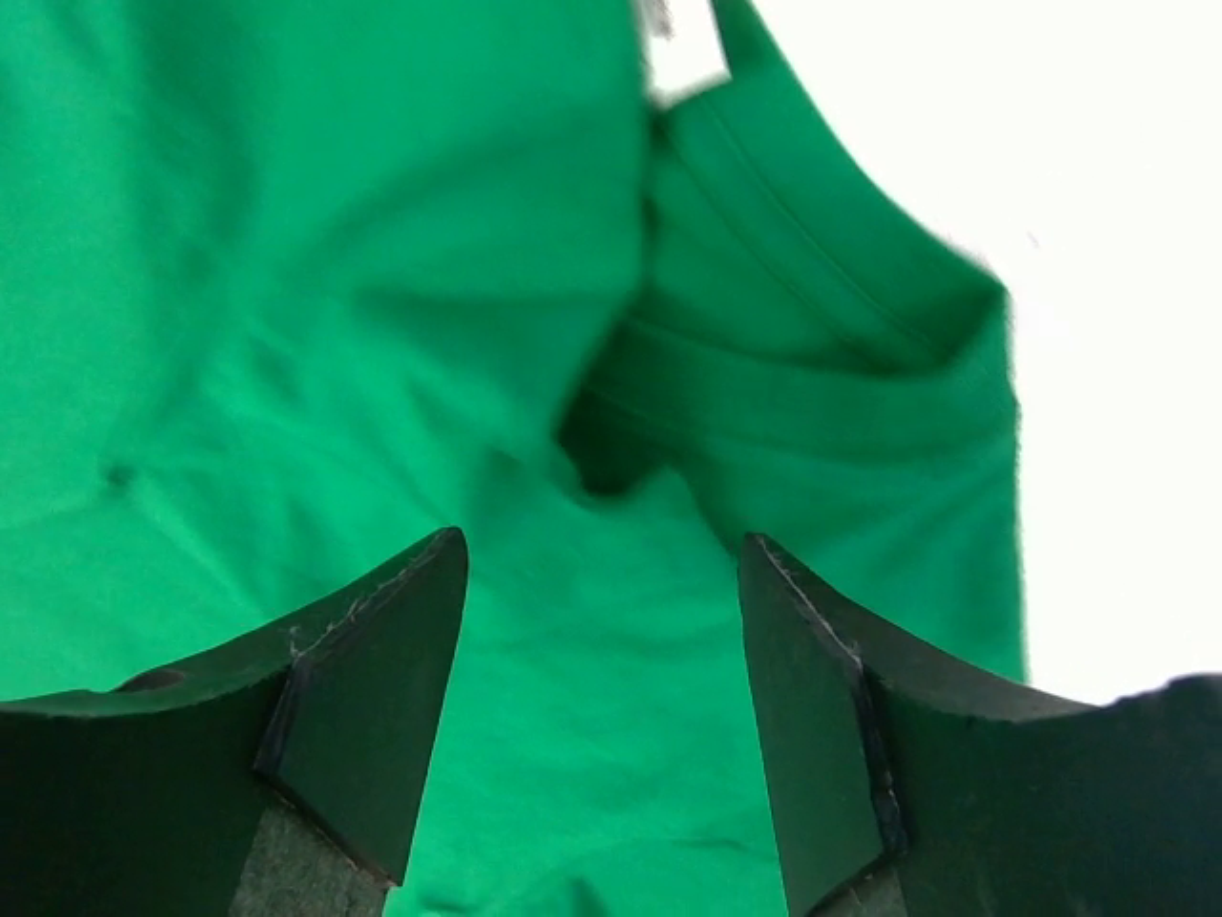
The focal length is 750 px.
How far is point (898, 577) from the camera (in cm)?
18.1
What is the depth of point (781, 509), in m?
0.180
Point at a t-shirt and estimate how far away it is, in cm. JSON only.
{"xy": [367, 276], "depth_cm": 17.5}
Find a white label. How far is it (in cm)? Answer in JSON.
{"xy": [684, 58], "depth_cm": 13.4}
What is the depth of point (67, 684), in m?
0.279
